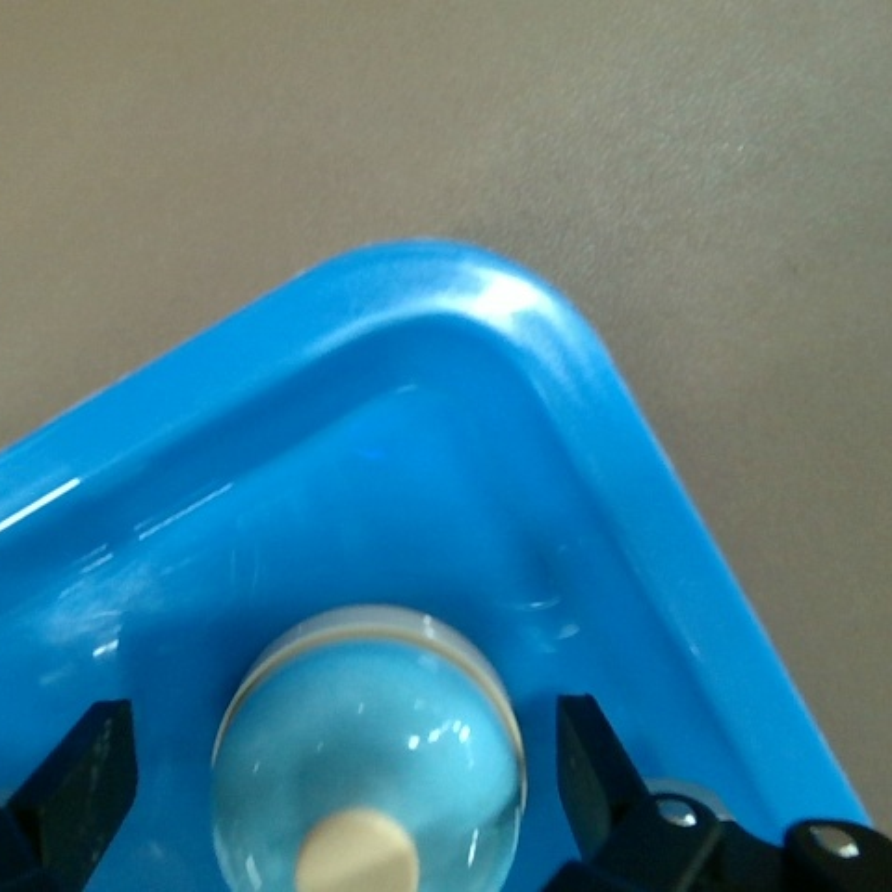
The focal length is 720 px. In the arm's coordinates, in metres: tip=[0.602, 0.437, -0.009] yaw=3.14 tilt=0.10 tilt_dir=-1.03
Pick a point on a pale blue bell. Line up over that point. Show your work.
Pale blue bell: at (365, 744)
Spot straight below the gripper: (345, 710)
Error right in the picture ≈ 0.008 m
Error up in the picture ≈ 0.011 m (measured parallel to the ground, though from here the point appears below the landing spot)
Picture right, in the arm's axes = (cos(yaw), sin(yaw)) = (cos(3.14), sin(3.14)) = (-1.000, 0.002)
Picture up, in the arm's axes = (-sin(yaw), cos(yaw)) = (-0.002, -1.000)
Move = error right × picture right + error up × picture up = 0.008 × (-1.000, 0.002) + 0.011 × (-0.002, -1.000) = (-0.008, -0.011) m
Goal = tip + move = (0.602, 0.437) + (-0.008, -0.011) = (0.594, 0.426) m
Length of the move = √((-0.008)² + (-0.011)²) = 0.014 m
Lined up before moving (within 0.02 m)? 0.014 < 0.02, so yes
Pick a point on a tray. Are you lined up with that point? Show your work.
Tray: at (575, 372)
Spot straight below the gripper: (345, 710)
Error right in the picture ≈ 0.045 m
Error up in the picture ≈ 0.073 m
Picture right, in the arm's axes = (cos(yaw), sin(yaw)) = (cos(3.14), sin(3.14)) = (-1.000, 0.002)
Picture up, in the arm's axes = (-sin(yaw), cos(yaw)) = (-0.002, -1.000)
Move = error right × picture right + error up × picture up = 0.045 × (-1.000, 0.002) + 0.073 × (-0.002, -1.000) = (-0.045, -0.073) m
Goal = tip + move = (0.602, 0.437) + (-0.045, -0.073) = (0.557, 0.364) m
Length of the move = √((-0.045)² + (-0.073)²) = 0.086 m
Lined up (within 0.02 m)? 0.086 ≥ 0.02, so no
